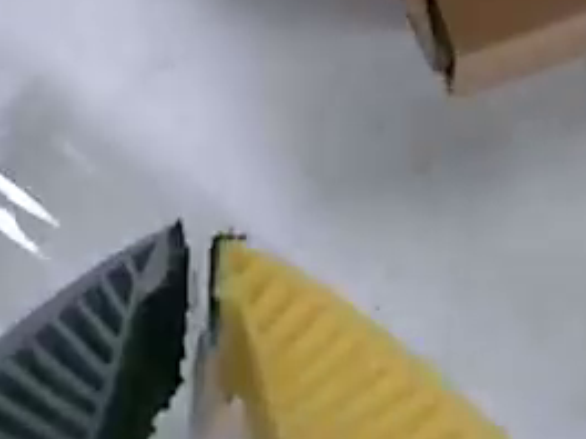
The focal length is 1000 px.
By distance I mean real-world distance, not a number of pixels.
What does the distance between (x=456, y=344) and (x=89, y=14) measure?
0.293 ft

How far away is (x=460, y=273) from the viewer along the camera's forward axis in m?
0.18

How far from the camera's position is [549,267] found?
0.587 feet

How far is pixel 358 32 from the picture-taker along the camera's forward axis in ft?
0.56

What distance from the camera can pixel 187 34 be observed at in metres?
0.18

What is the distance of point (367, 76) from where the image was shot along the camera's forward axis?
17.4 centimetres

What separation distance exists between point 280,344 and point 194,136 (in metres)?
0.08

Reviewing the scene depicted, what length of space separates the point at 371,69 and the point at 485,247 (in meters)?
0.04

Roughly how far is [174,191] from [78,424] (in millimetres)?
92

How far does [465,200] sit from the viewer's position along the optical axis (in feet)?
0.58

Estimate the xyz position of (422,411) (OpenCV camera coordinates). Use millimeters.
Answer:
(13, 19, 102)

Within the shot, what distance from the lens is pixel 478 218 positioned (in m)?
0.18

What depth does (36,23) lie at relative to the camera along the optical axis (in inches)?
7.08

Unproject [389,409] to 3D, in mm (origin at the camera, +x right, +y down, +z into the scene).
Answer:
(10, 19, 103)

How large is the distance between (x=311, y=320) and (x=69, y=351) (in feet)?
0.09

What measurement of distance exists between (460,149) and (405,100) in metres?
0.01

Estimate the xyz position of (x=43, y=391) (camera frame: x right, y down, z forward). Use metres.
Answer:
(-0.025, 0.017, 0.101)

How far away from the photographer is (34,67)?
0.597 feet
